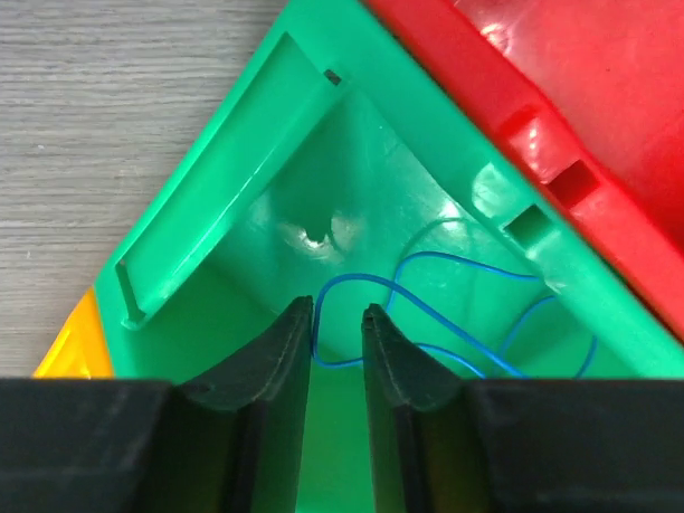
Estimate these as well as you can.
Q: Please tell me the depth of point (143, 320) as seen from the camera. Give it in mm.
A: Somewhere near 133 mm.
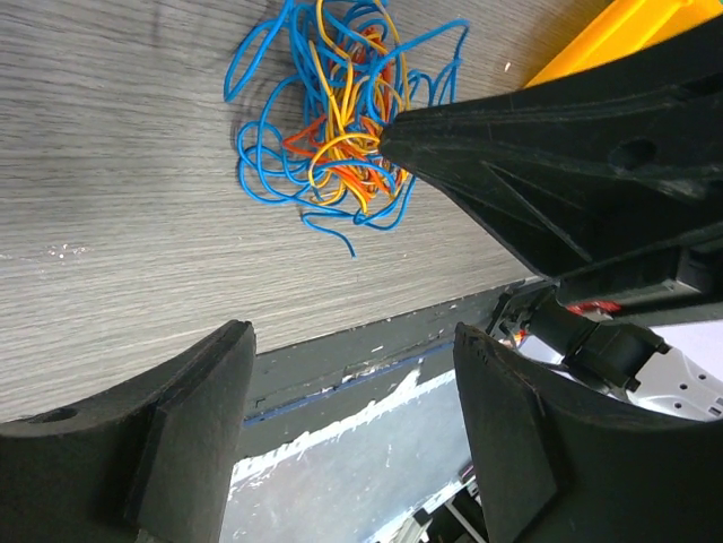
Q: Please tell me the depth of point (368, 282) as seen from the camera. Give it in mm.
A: Somewhere near 302 mm.
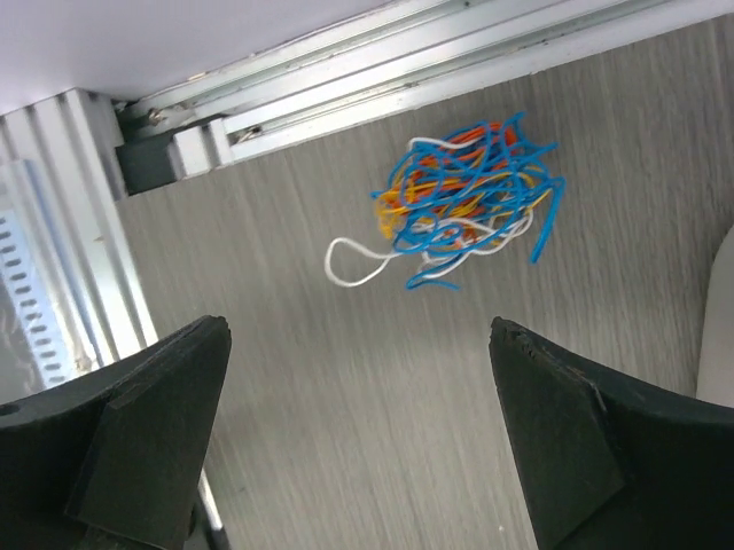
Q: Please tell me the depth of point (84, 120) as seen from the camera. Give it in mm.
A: Somewhere near 309 mm.
